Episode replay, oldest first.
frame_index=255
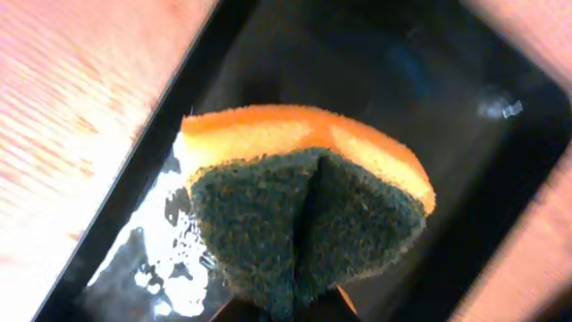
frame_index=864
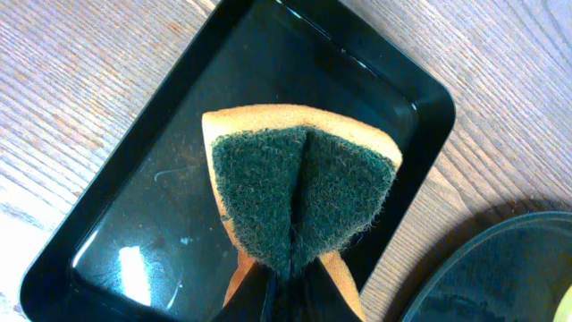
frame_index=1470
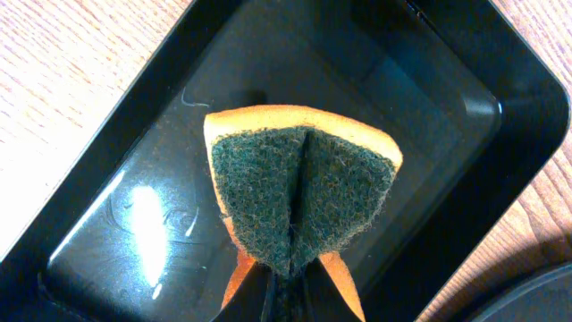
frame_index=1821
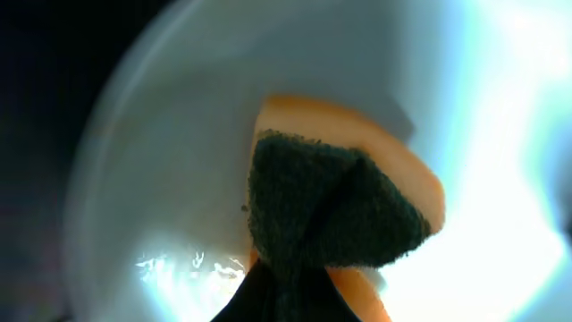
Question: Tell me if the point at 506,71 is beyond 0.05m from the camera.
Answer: Yes.

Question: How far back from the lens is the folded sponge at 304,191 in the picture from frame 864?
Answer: 0.076m.

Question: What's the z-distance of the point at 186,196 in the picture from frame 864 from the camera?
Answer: 0.215m.

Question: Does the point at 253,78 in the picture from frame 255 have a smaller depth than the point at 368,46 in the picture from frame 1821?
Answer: No.

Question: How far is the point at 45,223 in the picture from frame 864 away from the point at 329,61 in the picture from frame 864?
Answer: 0.240m.

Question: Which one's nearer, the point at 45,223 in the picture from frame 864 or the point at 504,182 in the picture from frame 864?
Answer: The point at 45,223 in the picture from frame 864.

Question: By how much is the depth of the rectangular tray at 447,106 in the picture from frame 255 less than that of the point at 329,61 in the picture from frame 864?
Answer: 0.058m.

